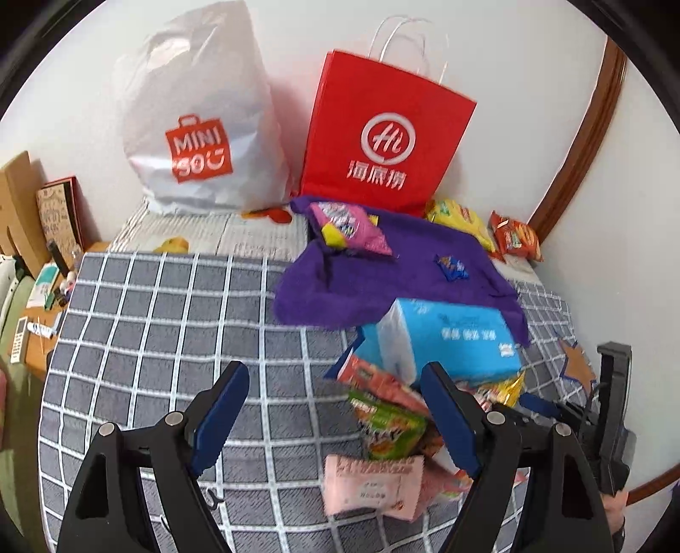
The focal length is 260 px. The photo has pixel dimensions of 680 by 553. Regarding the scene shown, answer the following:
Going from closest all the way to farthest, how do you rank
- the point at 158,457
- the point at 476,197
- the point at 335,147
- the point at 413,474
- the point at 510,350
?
the point at 158,457 < the point at 413,474 < the point at 510,350 < the point at 335,147 < the point at 476,197

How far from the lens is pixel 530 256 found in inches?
22.11

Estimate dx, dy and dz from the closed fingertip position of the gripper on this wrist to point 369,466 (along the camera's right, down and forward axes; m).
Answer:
(0.027, 0.099, 0.043)

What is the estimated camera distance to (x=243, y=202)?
359 millimetres

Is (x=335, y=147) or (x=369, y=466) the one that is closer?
(x=369, y=466)

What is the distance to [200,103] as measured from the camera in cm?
21.5

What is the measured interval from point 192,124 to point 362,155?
24.8cm

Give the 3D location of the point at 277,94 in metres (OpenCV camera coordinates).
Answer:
(-0.098, -0.343, 0.339)

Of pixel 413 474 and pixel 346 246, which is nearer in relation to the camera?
pixel 413 474

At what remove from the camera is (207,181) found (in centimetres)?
30.8

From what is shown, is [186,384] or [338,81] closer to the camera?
[186,384]

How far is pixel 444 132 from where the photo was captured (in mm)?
319

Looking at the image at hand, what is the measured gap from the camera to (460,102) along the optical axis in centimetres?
27.6

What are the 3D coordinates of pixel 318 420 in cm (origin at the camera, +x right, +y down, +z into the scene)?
(-1.5, 10.9, 21.0)

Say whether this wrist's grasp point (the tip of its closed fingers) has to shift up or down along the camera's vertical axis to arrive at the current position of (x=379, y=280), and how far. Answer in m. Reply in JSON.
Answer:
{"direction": "up", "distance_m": 0.054}

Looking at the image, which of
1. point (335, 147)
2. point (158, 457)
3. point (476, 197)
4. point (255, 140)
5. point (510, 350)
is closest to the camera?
point (158, 457)

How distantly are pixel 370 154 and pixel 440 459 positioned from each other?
0.395m

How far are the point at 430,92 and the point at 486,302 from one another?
0.336 meters

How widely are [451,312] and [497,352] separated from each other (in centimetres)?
7.0

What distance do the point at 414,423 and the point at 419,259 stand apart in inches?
11.24

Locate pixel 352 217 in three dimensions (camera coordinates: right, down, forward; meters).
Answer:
(0.021, -0.099, 0.320)

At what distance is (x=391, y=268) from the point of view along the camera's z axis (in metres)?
0.365

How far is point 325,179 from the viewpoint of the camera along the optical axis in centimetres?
38.3

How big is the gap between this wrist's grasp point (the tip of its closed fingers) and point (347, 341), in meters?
0.142

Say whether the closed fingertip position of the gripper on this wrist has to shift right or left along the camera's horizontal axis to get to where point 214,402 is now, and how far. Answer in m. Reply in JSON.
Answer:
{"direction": "left", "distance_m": 0.041}

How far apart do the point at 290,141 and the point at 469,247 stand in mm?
388

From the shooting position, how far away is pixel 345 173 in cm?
37.6
